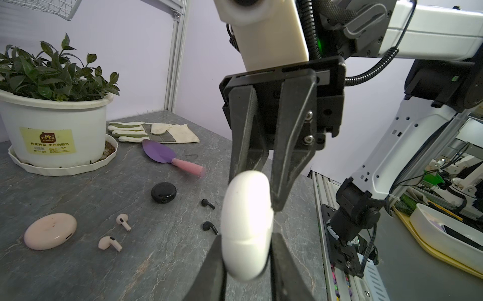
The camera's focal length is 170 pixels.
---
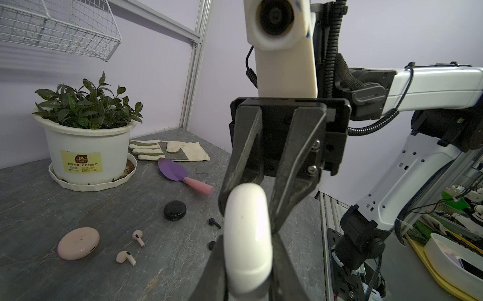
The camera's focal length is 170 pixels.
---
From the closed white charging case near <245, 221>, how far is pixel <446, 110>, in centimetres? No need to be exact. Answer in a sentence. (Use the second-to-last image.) The segment joining the closed white charging case near <245, 221> and pixel <446, 110> has a length of 41 cm.
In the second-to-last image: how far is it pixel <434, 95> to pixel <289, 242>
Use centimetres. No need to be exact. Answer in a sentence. A straight line from pixel <434, 95> to pixel <289, 242> would be 37 cm long.
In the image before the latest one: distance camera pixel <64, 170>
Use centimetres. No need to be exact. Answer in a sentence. In camera coordinates, pixel <64, 170> has a depth of 33 cm.
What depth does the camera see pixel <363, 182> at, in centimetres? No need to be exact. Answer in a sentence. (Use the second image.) The z-distance from the camera to pixel <363, 182> is 68 cm.
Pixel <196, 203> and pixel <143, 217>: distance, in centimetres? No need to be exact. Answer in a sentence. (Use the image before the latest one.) The Euclidean distance from pixel <196, 203> to pixel <143, 217> measures 10 cm.
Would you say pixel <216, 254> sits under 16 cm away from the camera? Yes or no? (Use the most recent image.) Yes.
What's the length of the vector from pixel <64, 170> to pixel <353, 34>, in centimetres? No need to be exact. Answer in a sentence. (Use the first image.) The direct distance between pixel <64, 170> and pixel <353, 34> works out to 51 cm.
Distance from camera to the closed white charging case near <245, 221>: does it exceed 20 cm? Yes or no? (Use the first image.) No.
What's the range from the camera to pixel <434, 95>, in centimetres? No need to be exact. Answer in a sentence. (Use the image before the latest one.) From where the picture was taken, pixel <434, 95> is about 29 cm away.
